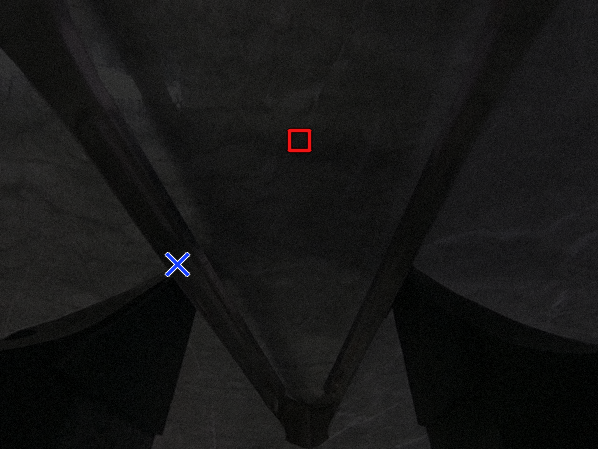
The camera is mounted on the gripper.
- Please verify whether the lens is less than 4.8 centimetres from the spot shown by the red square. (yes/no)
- No
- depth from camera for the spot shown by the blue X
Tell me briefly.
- Somewhere near 12.0 centimetres.
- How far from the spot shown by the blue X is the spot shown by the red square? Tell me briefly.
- Approximately 5.6 centimetres.
